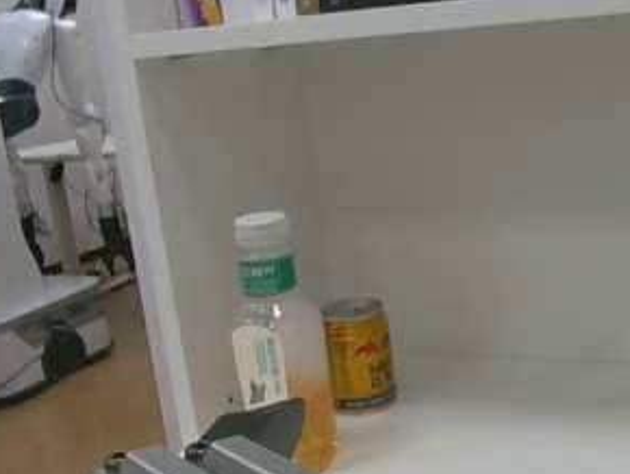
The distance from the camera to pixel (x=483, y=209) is 31.9 inches.
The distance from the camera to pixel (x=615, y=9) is 19.1 inches.
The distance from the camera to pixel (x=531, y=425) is 27.2 inches.
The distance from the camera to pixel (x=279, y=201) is 33.0 inches.
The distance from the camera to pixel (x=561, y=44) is 28.8 inches.
